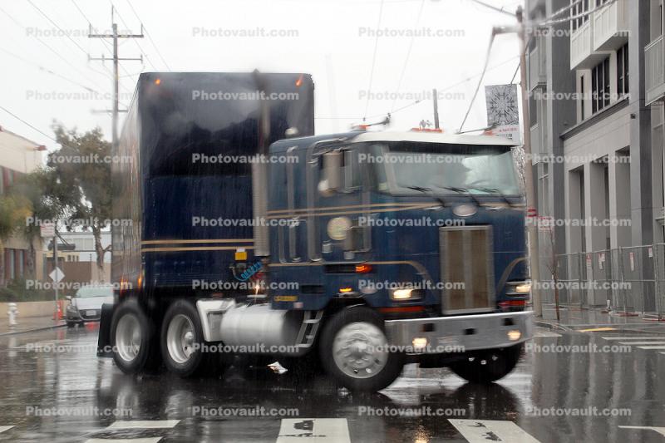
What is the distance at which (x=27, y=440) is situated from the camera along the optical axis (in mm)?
8586

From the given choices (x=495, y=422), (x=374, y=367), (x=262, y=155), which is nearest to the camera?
(x=495, y=422)

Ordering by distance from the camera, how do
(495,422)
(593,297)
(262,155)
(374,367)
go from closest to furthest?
(495,422) < (374,367) < (262,155) < (593,297)

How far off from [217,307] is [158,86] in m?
3.31

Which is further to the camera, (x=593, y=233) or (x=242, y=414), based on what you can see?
(x=593, y=233)

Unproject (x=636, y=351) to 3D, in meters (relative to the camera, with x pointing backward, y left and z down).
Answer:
(-16.75, -5.52, 2.35)

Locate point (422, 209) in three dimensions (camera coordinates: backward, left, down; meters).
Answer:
(-11.11, -1.09, -0.14)

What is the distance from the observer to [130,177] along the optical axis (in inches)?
577

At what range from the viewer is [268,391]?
39.8 ft

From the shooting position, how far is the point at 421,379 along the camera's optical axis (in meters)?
13.2

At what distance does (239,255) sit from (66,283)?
4645cm

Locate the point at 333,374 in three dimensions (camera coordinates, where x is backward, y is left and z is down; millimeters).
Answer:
(-11094, -15, 1839)

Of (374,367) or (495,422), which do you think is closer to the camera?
(495,422)

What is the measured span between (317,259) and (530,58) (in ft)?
109

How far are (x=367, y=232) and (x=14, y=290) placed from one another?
34.2 m

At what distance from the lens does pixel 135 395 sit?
11898 mm

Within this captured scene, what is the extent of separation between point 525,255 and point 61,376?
7.40m

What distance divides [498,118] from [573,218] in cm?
1284

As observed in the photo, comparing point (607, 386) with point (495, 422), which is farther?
point (607, 386)

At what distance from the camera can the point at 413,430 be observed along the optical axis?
29.0ft

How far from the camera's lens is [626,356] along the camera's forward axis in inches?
624

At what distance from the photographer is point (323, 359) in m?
11.2

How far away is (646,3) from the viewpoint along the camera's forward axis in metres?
27.8
